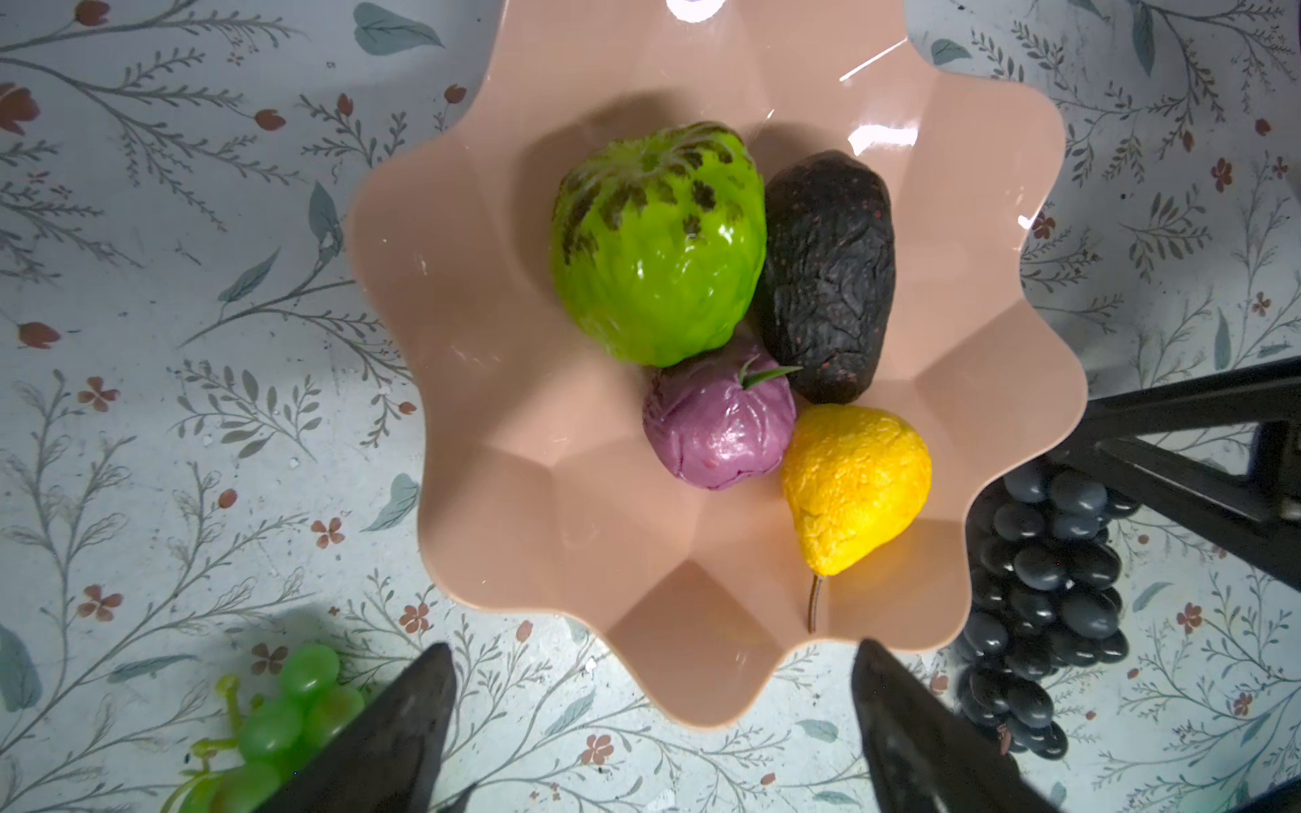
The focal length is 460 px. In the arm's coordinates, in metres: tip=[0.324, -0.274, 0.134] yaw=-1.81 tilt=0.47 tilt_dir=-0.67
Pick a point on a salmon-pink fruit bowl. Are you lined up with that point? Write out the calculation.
Salmon-pink fruit bowl: pixel (562, 523)
Going straight down, the gripper lands at: (604, 534)
Gap right in the image ≈ -0.016 m
Gap up in the image ≈ 0.006 m
Image right, in the arm's axes = (cos(yaw), sin(yaw)) = (cos(-1.81), sin(-1.81)) = (-0.237, -0.972)
Image up, in the arm's axes = (-sin(yaw), cos(yaw)) = (0.972, -0.237)
Move = gap right * image right + gap up * image up = -0.016 * (-0.237, -0.972) + 0.006 * (0.972, -0.237) = (0.010, 0.014) m
New position = tip + move = (0.324, -0.274) + (0.010, 0.014) = (0.334, -0.260) m
Distance to move = sqrt(0.010^2 + 0.014^2) = 0.017 m
Lined up (within 0.02 m)? 0.017 < 0.02, so yes
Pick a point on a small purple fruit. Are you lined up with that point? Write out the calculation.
Small purple fruit: pixel (720, 404)
Going straight down, the gripper lands at: (604, 534)
Gap right in the image ≈ 0.038 m
Gap up in the image ≈ 0.048 m
Image right, in the arm's axes = (cos(yaw), sin(yaw)) = (cos(-1.81), sin(-1.81)) = (-0.237, -0.972)
Image up, in the arm's axes = (-sin(yaw), cos(yaw)) = (0.972, -0.237)
Move = gap right * image right + gap up * image up = 0.038 * (-0.237, -0.972) + 0.048 * (0.972, -0.237) = (0.038, -0.048) m
New position = tip + move = (0.324, -0.274) + (0.038, -0.048) = (0.362, -0.322) m
Distance to move = sqrt(0.038^2 + (-0.048)^2) = 0.061 m
Lined up (within 0.02 m)? 0.061 >= 0.02, so no
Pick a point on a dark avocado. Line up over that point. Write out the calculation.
Dark avocado: pixel (824, 297)
Going straight down, the gripper lands at: (604, 534)
Gap right in the image ≈ 0.076 m
Gap up in the image ≈ 0.083 m
Image right, in the arm's axes = (cos(yaw), sin(yaw)) = (cos(-1.81), sin(-1.81)) = (-0.237, -0.972)
Image up, in the arm's axes = (-sin(yaw), cos(yaw)) = (0.972, -0.237)
Move = gap right * image right + gap up * image up = 0.076 * (-0.237, -0.972) + 0.083 * (0.972, -0.237) = (0.063, -0.094) m
New position = tip + move = (0.324, -0.274) + (0.063, -0.094) = (0.387, -0.368) m
Distance to move = sqrt(0.063^2 + (-0.094)^2) = 0.113 m
Lined up before the move (within 0.02 m)? 0.113 >= 0.02, so no
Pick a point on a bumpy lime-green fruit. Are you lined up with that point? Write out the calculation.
Bumpy lime-green fruit: pixel (657, 218)
Going straight down, the gripper lands at: (604, 534)
Gap right in the image ≈ 0.010 m
Gap up in the image ≈ 0.098 m
Image right, in the arm's axes = (cos(yaw), sin(yaw)) = (cos(-1.81), sin(-1.81)) = (-0.237, -0.972)
Image up, in the arm's axes = (-sin(yaw), cos(yaw)) = (0.972, -0.237)
Move = gap right * image right + gap up * image up = 0.010 * (-0.237, -0.972) + 0.098 * (0.972, -0.237) = (0.093, -0.033) m
New position = tip + move = (0.324, -0.274) + (0.093, -0.033) = (0.417, -0.307) m
Distance to move = sqrt(0.093^2 + (-0.033)^2) = 0.099 m
Lined up (within 0.02 m)? 0.099 >= 0.02, so no
